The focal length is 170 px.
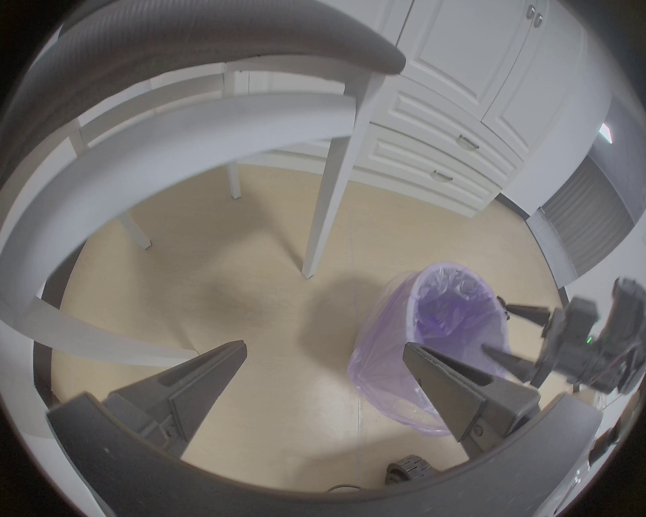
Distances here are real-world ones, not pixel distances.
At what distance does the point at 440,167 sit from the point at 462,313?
25.32 inches

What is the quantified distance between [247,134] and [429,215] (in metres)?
0.84

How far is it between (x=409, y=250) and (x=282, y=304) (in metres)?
0.46

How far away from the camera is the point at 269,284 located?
16.34 inches

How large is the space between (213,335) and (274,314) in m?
0.15

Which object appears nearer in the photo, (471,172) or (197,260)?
(197,260)

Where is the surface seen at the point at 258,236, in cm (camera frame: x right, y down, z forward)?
(-18.0, -6.5, 48.0)

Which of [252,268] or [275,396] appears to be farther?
[252,268]

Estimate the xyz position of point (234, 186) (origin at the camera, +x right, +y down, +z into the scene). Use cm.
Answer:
(-28.0, -23.2, 49.6)

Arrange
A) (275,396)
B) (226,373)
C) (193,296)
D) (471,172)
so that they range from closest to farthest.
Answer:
(226,373) < (275,396) < (193,296) < (471,172)

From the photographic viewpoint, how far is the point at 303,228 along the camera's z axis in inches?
20.77

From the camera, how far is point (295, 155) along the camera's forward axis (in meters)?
0.62

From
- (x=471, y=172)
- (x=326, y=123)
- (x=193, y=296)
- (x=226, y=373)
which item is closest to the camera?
(x=226, y=373)

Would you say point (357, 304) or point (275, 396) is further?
point (357, 304)

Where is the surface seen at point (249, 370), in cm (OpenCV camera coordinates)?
(-15.2, 23.3, 31.0)

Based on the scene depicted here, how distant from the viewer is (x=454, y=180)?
2.068 feet

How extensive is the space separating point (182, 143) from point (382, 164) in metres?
0.72

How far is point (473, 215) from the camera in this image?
0.80 m

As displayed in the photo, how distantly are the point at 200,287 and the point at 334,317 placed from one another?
0.34 metres

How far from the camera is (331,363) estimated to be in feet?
1.15

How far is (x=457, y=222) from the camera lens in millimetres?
759

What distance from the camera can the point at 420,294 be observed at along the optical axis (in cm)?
21.9

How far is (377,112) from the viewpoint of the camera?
0.45m
